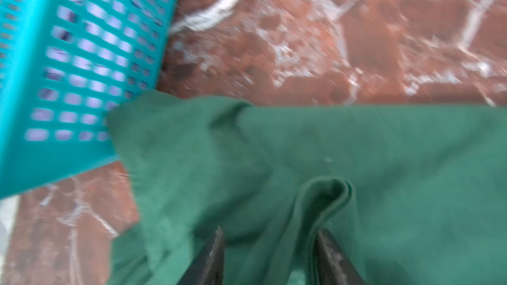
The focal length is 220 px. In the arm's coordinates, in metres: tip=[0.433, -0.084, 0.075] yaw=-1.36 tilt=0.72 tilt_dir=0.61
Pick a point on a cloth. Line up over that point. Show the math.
Cloth: pixel (444, 194)
Where the gripper would land: (298, 213)
Error right in the picture ≈ 0.084 m
Error up in the picture ≈ 0.017 m
Picture right, in the arm's axes = (cos(yaw), sin(yaw)) = (cos(-1.36), sin(-1.36)) = (0.209, -0.978)
Picture up, in the arm's axes = (-sin(yaw), cos(yaw)) = (0.978, 0.209)
Move = error right * picture right + error up * picture up = 0.084 * (0.209, -0.978) + 0.017 * (0.978, 0.209) = (0.034, -0.079) m
Goal = tip + move = (0.433, -0.084) + (0.034, -0.079) = (0.467, -0.163) m
Distance to move = sqrt(0.034^2 + (-0.079)^2) = 0.086 m
Lined up before moving (within 0.02 m)? 0.086 >= 0.02, so no
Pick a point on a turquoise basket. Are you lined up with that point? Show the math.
Turquoise basket: pixel (63, 25)
Where the gripper would land: (298, 213)
Error right in the picture ≈ -0.108 m
Error up in the picture ≈ 0.103 m
Picture right, in the arm's axes = (cos(yaw), sin(yaw)) = (cos(-1.36), sin(-1.36)) = (0.209, -0.978)
Picture up, in the arm's axes = (-sin(yaw), cos(yaw)) = (0.978, 0.209)
Move = error right * picture right + error up * picture up = -0.108 * (0.209, -0.978) + 0.103 * (0.978, 0.209) = (0.078, 0.127) m
Goal = tip + move = (0.433, -0.084) + (0.078, 0.127) = (0.511, 0.043) m
Distance to move = sqrt(0.078^2 + 0.127^2) = 0.149 m
Lined up (within 0.02 m)? 0.149 >= 0.02, so no
